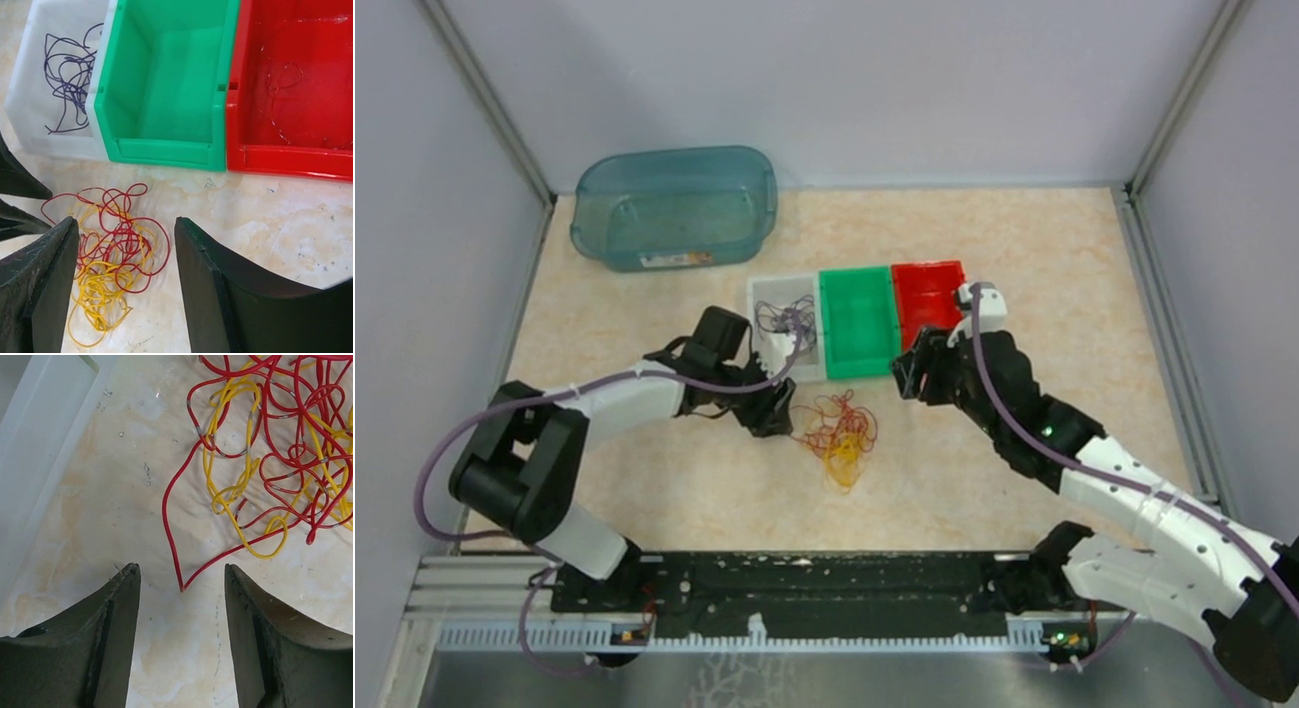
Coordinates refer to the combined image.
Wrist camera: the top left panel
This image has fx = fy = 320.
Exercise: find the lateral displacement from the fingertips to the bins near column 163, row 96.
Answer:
35 millimeters right
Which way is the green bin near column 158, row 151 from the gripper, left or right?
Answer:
right
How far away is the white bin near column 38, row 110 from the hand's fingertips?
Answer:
281 millimeters
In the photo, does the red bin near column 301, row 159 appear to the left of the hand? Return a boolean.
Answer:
false
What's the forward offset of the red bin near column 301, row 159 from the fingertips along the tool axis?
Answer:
93 millimeters
